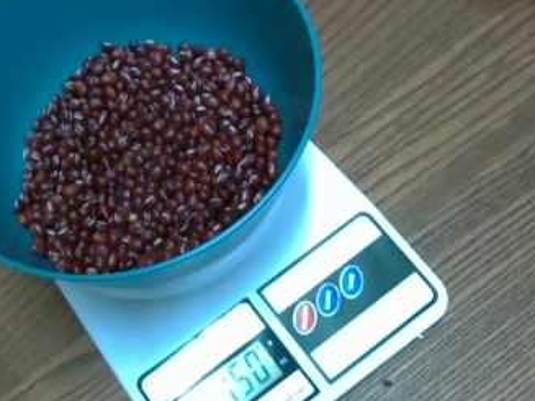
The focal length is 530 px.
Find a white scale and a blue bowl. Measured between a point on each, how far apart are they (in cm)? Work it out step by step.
White scale: at (238, 352), depth ≈ 25.4 cm
Blue bowl: at (67, 4), depth ≈ 26.0 cm
Offset in the image plane ≈ 18.9 cm
Depth offset = 26.0 - 25.4 = 0.6 cm
Total distance = √(offset in the image plane² + depth offset²) = √(18.9² + 0.6²) = 18.9 cm
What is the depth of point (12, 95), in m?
0.269
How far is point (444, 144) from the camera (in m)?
0.293
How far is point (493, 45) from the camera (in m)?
0.308
